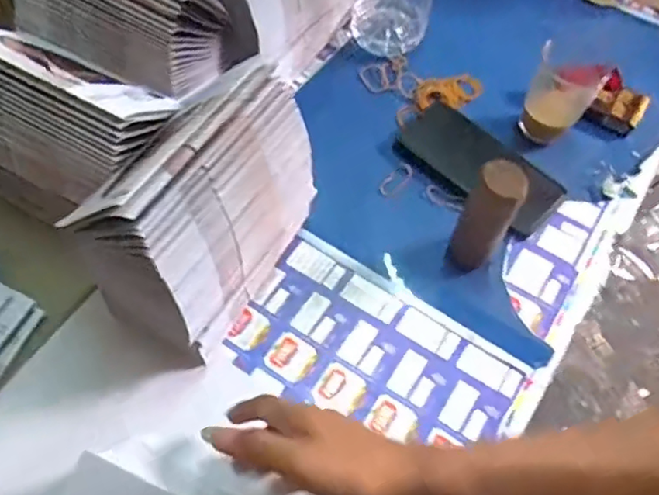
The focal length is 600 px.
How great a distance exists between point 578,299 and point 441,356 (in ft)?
0.467

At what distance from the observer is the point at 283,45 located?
1.948ft

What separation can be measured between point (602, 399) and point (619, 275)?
314 millimetres

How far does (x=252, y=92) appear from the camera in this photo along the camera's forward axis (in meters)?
0.436

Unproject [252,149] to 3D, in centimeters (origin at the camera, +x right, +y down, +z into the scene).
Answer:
(-5.6, -7.2, 43.8)

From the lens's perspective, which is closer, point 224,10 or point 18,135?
point 18,135

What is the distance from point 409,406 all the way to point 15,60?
1.344ft

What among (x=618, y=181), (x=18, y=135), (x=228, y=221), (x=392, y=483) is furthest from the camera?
(x=618, y=181)

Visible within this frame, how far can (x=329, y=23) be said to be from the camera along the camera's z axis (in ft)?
2.220

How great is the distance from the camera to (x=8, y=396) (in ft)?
1.504

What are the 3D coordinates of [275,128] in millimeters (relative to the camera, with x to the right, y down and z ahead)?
(-41, -90, 454)

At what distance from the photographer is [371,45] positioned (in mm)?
700

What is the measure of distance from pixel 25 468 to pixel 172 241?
22.7 centimetres

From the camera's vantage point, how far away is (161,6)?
48.9 cm

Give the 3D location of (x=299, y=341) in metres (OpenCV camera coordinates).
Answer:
(-0.026, 0.080, 0.508)

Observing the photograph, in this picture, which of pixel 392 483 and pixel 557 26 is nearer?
pixel 392 483

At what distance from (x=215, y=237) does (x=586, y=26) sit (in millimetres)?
571

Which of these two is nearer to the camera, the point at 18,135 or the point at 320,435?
the point at 320,435

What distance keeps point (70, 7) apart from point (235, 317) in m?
0.313

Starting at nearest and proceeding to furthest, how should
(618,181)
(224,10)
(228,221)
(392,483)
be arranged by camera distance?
(392,483), (228,221), (224,10), (618,181)

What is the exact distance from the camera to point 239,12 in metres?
0.543

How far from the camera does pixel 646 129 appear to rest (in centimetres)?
65.0

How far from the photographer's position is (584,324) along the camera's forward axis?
142.1 cm
